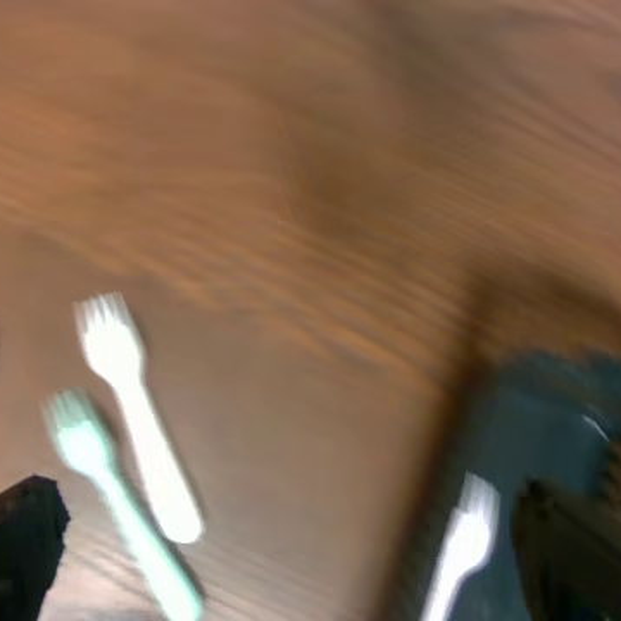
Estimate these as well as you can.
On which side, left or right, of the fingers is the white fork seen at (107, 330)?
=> It's left for the white fork seen at (107, 330).
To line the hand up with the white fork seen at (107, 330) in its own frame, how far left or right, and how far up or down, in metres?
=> The sideways and vertical offset from the gripper's axis to the white fork seen at (107, 330) is 0.108 m left and 0.092 m down.
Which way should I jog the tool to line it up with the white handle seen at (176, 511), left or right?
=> Left, that's it.
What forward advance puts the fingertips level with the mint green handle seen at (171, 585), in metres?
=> The mint green handle seen at (171, 585) is 0.158 m ahead.
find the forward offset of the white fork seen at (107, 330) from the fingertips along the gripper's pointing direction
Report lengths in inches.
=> Roughly 9.3 in.
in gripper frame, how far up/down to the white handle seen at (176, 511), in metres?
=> The up/down offset of the white handle seen at (176, 511) from the tool axis, in gripper coordinates, is 0.187 m down.
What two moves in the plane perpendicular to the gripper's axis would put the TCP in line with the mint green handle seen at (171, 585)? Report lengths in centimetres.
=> To center the mint green handle seen at (171, 585) on the tool axis, the gripper moves 6.6 cm left and 22.5 cm down.
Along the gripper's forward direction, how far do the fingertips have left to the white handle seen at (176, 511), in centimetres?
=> That'd be 18.1 cm.
